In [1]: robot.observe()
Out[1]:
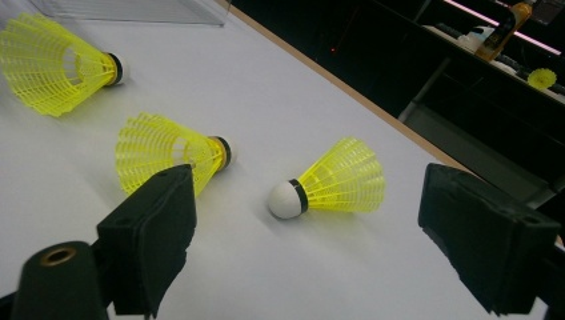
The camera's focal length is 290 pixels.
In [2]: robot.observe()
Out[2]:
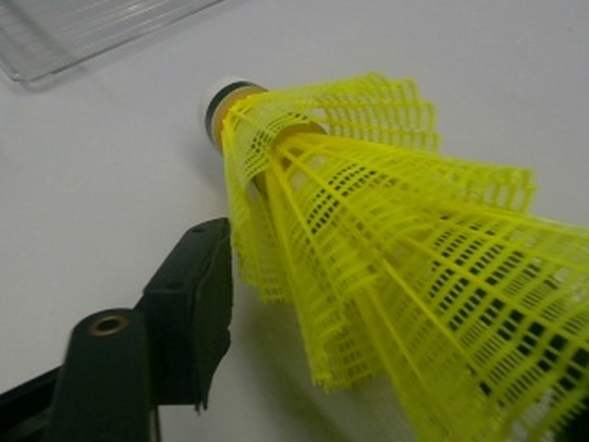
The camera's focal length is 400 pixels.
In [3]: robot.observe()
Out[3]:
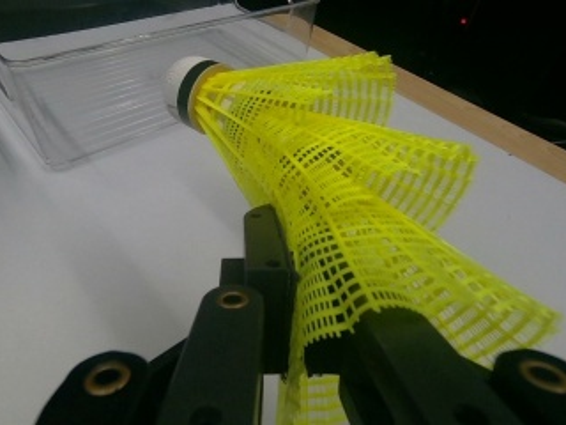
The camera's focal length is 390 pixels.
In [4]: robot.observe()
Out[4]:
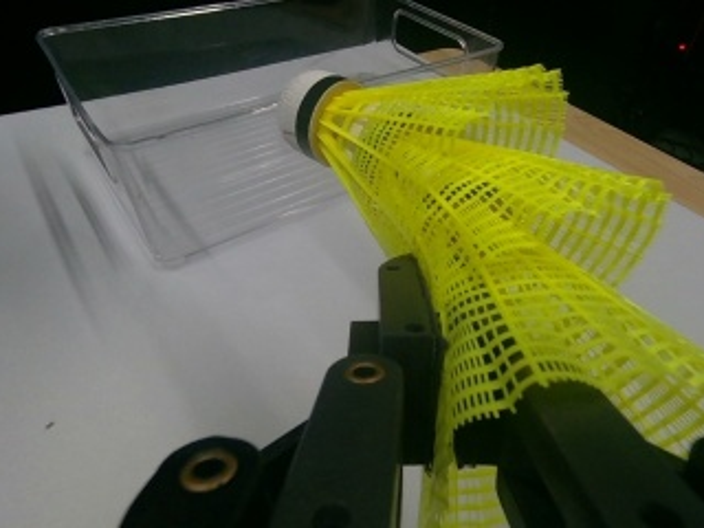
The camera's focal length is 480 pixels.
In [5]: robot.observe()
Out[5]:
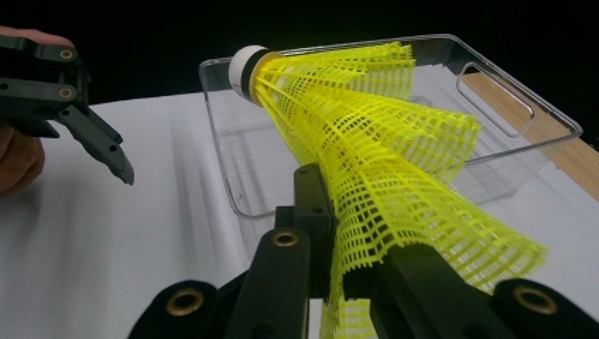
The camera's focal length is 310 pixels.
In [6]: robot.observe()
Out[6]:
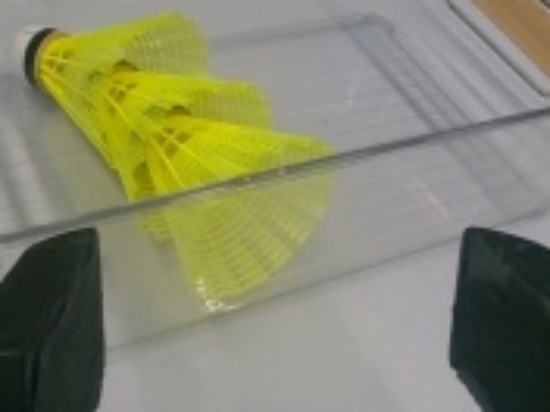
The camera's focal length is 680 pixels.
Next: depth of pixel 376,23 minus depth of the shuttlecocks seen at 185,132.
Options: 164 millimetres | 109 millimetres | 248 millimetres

164 millimetres

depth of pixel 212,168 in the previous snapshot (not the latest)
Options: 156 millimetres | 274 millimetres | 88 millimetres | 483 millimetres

274 millimetres

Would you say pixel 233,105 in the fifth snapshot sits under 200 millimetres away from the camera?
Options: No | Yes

No

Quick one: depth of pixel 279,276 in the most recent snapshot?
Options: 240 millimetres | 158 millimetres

240 millimetres

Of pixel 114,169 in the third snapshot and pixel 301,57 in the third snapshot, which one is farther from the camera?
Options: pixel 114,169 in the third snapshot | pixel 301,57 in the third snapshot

pixel 301,57 in the third snapshot

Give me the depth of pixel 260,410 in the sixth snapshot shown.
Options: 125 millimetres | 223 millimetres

223 millimetres

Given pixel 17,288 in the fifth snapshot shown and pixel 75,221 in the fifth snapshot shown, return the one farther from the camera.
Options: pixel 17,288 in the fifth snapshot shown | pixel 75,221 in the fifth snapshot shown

pixel 75,221 in the fifth snapshot shown

